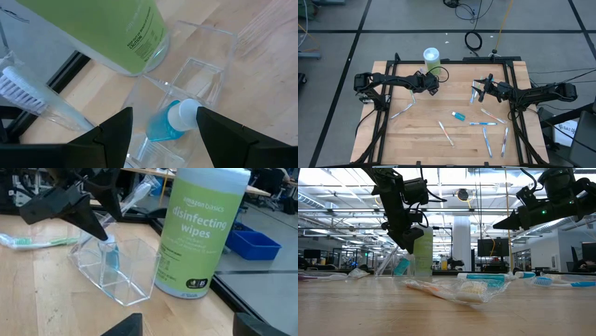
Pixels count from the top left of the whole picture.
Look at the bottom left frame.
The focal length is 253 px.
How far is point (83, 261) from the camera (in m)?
0.42
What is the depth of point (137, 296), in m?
0.38
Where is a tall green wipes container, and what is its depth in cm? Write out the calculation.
Position in the image: (197, 223)
Edges: (165, 218), (226, 237)
Apparent size = √((226 − 165)² + (237 − 218)²) = 64 px
Physical size ≈ 9.8 cm
Distance from the camera = focal length × physical size / apparent size = 253 × 9.8 / 64 = 38.7 cm
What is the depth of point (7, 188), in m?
0.54
